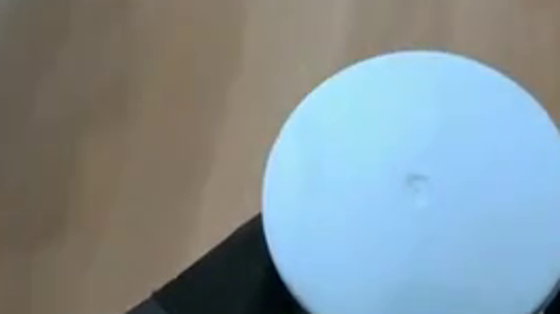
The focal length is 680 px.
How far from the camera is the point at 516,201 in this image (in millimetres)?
80

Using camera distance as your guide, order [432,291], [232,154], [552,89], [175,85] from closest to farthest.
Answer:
[432,291] → [552,89] → [232,154] → [175,85]

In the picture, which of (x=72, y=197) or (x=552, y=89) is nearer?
(x=552, y=89)

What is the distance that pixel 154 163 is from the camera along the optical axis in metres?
0.308

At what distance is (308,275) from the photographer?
8.0 centimetres

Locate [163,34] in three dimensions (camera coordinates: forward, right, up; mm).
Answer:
(334, -55, 59)

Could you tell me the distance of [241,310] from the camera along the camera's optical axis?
2.95 inches

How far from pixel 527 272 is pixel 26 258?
0.267 metres

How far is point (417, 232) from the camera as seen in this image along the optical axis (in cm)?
8.0

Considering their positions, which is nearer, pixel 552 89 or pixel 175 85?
pixel 552 89

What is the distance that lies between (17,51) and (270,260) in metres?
0.302

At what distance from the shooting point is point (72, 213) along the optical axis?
0.308 meters

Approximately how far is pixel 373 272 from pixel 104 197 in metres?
0.245

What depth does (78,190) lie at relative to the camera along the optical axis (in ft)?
1.025

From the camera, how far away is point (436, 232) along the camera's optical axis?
0.260 ft

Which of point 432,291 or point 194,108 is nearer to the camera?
point 432,291

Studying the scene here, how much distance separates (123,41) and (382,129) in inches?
10.78

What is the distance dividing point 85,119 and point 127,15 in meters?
0.057

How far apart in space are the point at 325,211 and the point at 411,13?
0.789ft

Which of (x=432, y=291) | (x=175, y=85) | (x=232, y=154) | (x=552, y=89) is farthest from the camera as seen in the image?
(x=175, y=85)

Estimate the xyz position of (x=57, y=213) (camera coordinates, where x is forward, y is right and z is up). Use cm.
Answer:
(31.0, -9.6, -2.4)

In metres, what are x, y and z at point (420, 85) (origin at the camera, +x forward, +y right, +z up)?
(0.086, 0.018, 0.009)

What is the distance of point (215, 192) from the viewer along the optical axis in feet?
0.970
